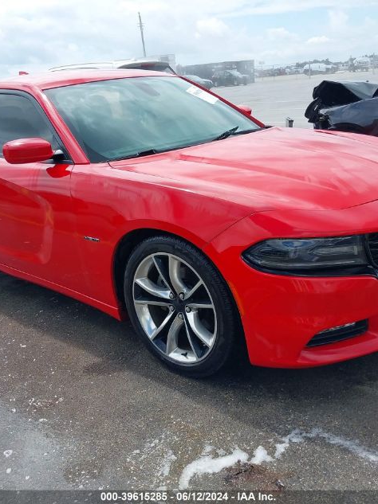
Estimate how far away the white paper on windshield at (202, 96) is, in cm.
404.5
